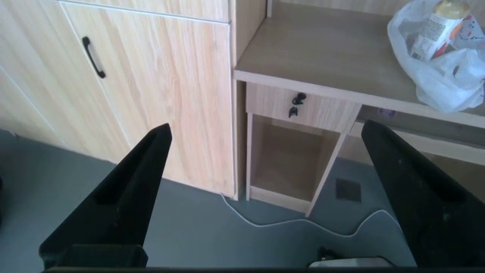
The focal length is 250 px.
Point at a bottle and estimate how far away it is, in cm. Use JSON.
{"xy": [440, 30], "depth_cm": 50.4}
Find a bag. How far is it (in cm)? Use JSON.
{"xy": [447, 78], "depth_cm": 44.2}
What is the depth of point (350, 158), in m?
1.114
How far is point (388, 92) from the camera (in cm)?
50.8
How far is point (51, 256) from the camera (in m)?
0.066
